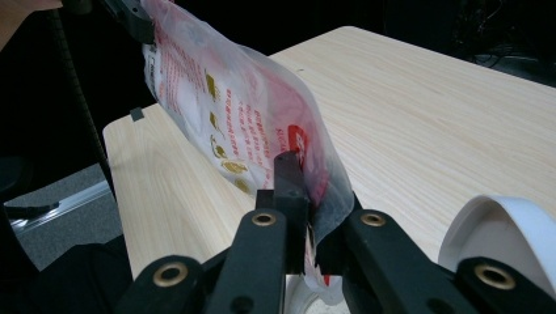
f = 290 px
What depth would a depth sensor at the camera report for the pouch at (230, 111) in cm? Digits only.
14.6
How much distance separates the camera from the point at (117, 262) in cm? Digits only.
39.4
please estimate depth for the point at (209, 40)
Report lengths in cm. Digits only.
13.9
Is the point at (512, 49) or the point at (76, 296) the nearer one?
point at (76, 296)
Camera-wise, the point at (390, 183) or the point at (300, 38), which is closer?
point at (390, 183)
